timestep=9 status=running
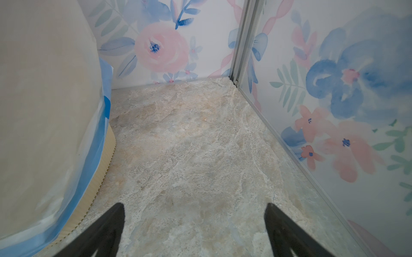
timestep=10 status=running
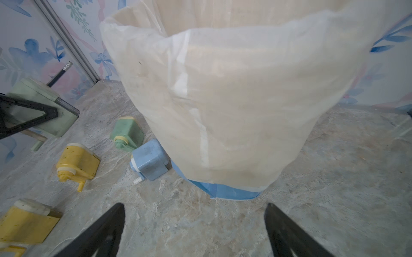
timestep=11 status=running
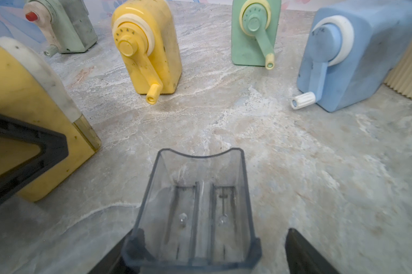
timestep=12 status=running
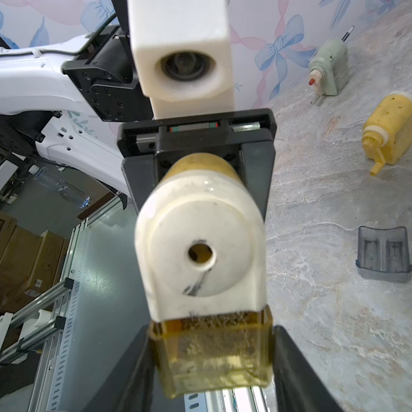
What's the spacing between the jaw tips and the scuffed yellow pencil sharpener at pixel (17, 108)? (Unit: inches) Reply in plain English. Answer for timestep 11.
The scuffed yellow pencil sharpener at pixel (17, 108) lies roughly 5.3 inches from the fingertips.
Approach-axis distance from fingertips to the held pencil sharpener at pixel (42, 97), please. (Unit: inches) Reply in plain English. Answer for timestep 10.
For the fingertips to be even with the held pencil sharpener at pixel (42, 97), the arm must advance 6.7 inches.
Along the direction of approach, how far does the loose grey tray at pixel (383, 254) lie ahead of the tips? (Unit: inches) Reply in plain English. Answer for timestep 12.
The along-axis distance from the fingertips to the loose grey tray at pixel (383, 254) works out to 7.8 inches.
